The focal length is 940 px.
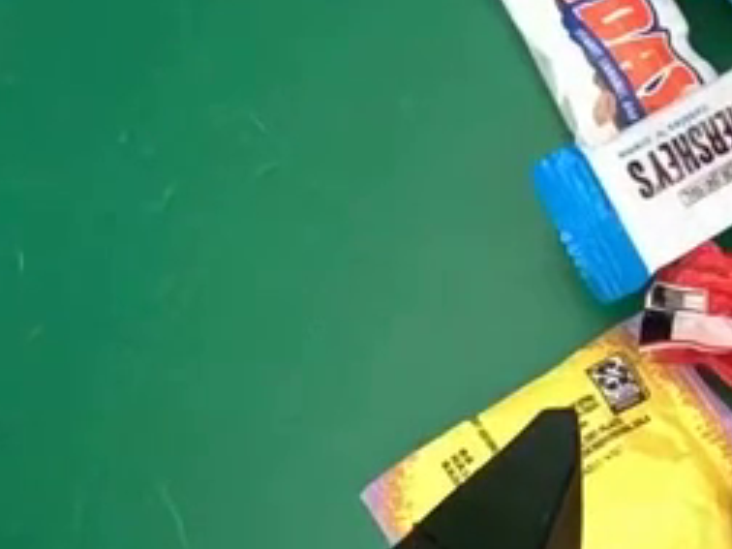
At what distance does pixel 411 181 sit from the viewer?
22.9 cm

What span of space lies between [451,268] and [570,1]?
6.8 cm

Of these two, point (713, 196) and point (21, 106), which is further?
point (21, 106)

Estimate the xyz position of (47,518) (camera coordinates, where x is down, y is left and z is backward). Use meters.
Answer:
(0.056, 0.071, -0.231)

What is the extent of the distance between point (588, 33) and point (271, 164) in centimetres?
8.4

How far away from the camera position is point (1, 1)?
27.6cm

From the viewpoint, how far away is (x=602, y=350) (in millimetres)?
203

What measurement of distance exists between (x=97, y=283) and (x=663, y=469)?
143 millimetres

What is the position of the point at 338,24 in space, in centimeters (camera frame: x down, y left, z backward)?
(-6.4, 0.6, -24.6)

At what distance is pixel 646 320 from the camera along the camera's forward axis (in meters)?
0.190

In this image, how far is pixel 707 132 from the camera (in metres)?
0.192

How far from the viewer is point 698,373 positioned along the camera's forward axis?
7.76 inches

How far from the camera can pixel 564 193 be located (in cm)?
19.4

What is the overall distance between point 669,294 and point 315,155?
0.312 ft

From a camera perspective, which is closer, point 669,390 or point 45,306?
point 669,390

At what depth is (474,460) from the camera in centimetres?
20.1

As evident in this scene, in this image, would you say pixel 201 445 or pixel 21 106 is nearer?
pixel 201 445

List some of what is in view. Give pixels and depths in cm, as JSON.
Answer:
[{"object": "yellow packet", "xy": [608, 498], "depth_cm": 18.7}]
